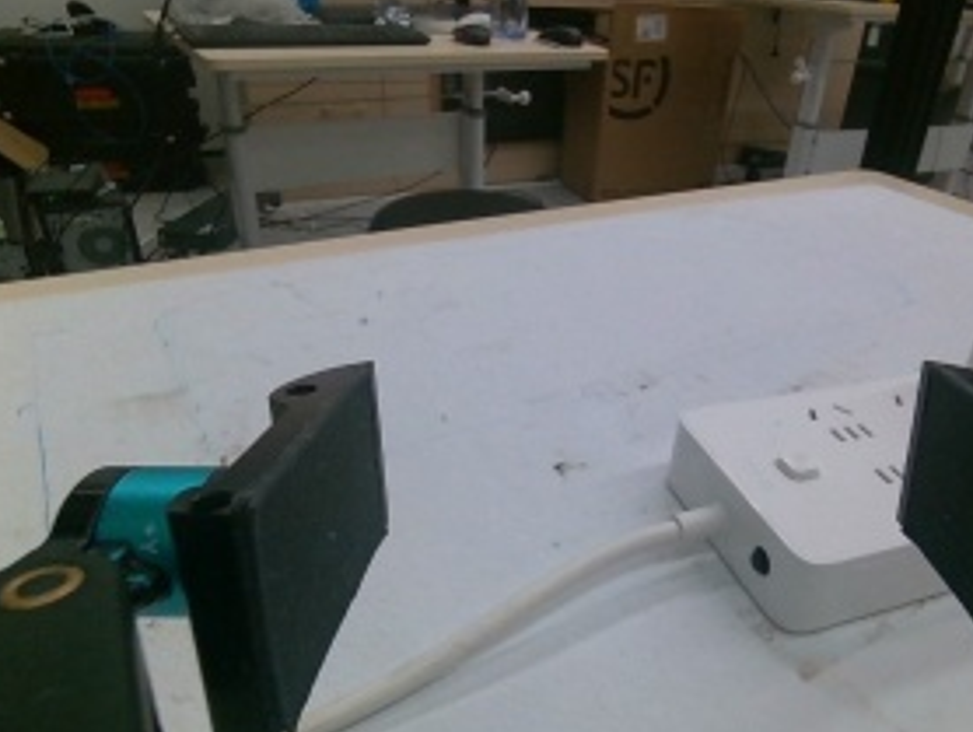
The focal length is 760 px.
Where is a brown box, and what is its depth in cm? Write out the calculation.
Location: (645, 103)
Opposite edges: (567, 93), (723, 109)
Size in the image = sqrt((723 - 567)^2 + (109 - 93)^2) = 157 px
Real size: about 58.5 cm
Distance = focal length * real size / size in the image = 760 * 58.5 / 157 = 283.2 cm
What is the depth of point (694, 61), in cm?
263.6
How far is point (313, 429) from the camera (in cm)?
8.5
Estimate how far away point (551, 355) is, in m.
0.377
